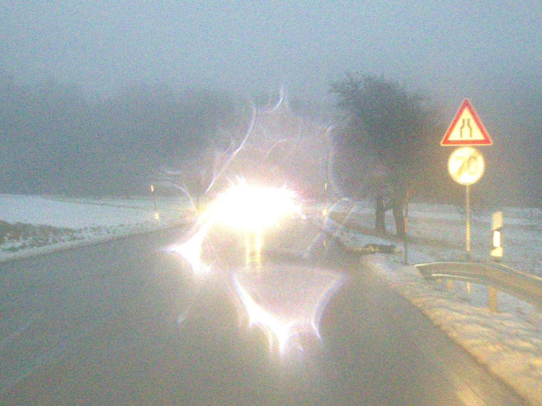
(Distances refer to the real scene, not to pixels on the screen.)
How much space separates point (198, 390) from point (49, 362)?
2.03 meters

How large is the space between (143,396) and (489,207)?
279 inches

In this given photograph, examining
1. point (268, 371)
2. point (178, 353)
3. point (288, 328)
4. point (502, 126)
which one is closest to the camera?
point (268, 371)

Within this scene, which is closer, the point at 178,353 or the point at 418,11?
the point at 178,353

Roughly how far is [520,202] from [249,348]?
495cm

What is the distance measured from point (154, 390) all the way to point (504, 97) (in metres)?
10.8

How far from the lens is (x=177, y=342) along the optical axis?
11723 millimetres

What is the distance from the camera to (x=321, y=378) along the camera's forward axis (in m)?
9.71

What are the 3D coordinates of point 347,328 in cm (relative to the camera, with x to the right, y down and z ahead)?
(82, 134, 1303)

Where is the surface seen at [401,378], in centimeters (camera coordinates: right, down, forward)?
(103, 139, 961)

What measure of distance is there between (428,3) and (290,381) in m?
10.3

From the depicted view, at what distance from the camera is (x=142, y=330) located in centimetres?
1294

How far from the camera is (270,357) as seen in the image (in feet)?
35.3

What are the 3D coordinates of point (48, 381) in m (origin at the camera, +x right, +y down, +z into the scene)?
(-1.73, 1.38, 9.50)

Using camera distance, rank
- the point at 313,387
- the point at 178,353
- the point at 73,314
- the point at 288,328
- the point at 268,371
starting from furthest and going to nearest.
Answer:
the point at 73,314 → the point at 288,328 → the point at 178,353 → the point at 268,371 → the point at 313,387

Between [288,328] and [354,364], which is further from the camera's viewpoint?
[288,328]

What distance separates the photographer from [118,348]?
1140 centimetres

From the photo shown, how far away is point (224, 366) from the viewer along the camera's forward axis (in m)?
10.2

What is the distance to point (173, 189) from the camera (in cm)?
6546

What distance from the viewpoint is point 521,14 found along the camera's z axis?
59.9ft

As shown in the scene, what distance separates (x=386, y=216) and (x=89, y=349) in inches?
324

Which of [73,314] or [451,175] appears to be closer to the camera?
[73,314]

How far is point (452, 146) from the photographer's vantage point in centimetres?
1875
